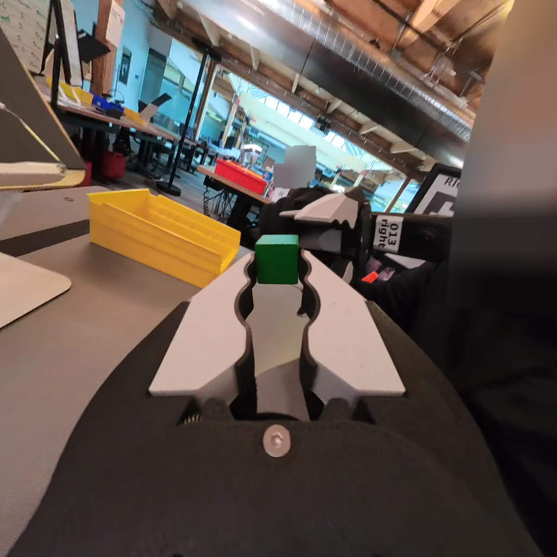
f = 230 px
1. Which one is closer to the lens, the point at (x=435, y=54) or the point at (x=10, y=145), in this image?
the point at (x=10, y=145)
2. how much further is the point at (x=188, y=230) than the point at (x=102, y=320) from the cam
about 32.1cm
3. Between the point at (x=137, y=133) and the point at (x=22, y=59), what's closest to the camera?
the point at (x=22, y=59)
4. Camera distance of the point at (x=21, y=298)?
about 31.7cm
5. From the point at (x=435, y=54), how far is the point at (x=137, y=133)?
about 424.8cm
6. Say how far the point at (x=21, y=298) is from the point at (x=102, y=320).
about 9.8cm
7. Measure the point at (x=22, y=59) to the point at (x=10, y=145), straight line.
about 114.8cm
